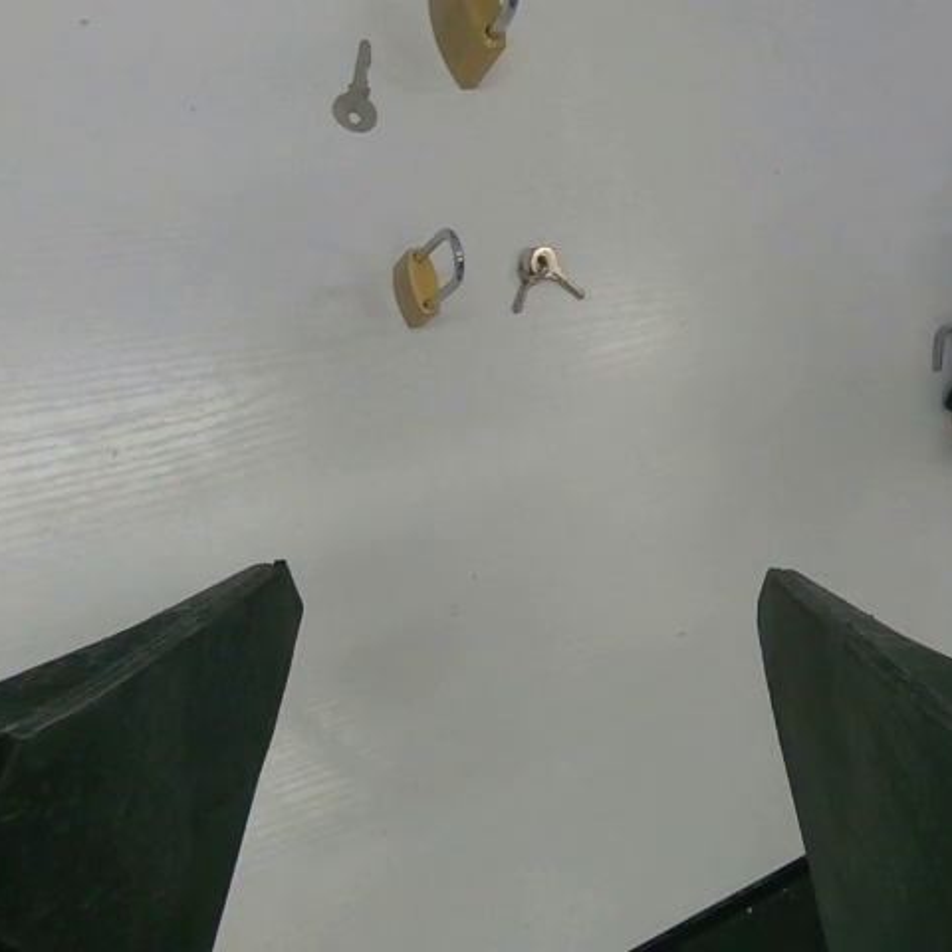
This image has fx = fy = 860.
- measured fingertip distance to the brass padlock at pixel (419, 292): 10 inches
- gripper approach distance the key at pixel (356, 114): 12 inches
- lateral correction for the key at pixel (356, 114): Left
